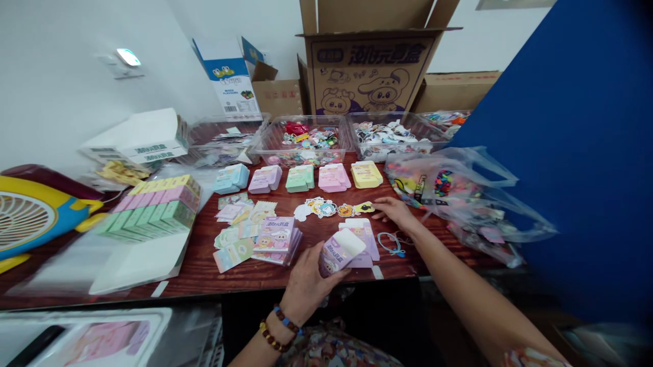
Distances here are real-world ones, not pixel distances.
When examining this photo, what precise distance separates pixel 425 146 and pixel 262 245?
711 millimetres

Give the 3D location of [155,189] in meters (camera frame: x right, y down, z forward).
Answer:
(-0.469, 0.022, 0.448)

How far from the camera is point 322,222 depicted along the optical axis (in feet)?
1.455

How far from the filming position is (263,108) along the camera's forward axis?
3.069 feet

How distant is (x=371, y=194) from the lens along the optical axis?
20.53 inches

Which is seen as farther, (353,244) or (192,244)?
(192,244)

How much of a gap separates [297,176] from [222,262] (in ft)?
1.173

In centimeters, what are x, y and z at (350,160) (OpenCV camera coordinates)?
(12.4, -13.1, 68.9)

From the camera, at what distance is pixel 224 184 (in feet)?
1.702

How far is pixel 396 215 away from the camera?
370mm

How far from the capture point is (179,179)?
1.567 ft

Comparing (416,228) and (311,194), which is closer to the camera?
(416,228)

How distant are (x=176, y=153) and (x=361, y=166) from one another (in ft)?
1.944

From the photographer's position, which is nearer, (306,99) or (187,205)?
(187,205)

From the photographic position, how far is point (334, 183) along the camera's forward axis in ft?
1.667

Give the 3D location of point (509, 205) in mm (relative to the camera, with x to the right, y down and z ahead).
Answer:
(441, 69, 371)

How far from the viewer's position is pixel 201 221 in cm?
45.6

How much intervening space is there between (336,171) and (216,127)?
0.773m

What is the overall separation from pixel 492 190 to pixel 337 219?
41.8 cm

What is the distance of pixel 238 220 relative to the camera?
45.4 cm

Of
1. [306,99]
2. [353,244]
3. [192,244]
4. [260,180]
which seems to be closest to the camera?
[353,244]

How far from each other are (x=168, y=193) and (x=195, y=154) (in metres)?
0.287

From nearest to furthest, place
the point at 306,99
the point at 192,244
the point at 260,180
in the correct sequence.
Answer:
1. the point at 192,244
2. the point at 260,180
3. the point at 306,99
